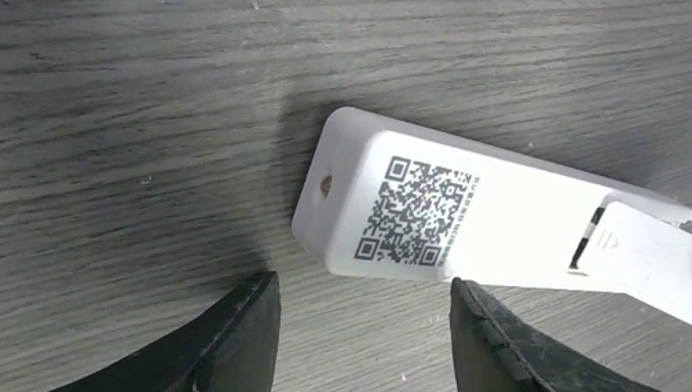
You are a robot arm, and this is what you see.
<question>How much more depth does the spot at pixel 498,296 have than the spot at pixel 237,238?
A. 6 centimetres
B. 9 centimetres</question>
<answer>A</answer>
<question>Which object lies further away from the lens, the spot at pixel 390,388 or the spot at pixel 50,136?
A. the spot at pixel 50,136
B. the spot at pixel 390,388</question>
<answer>B</answer>
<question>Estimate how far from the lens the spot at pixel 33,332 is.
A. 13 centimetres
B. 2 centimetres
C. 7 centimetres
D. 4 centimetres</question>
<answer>A</answer>
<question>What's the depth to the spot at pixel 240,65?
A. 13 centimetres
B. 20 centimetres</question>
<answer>A</answer>
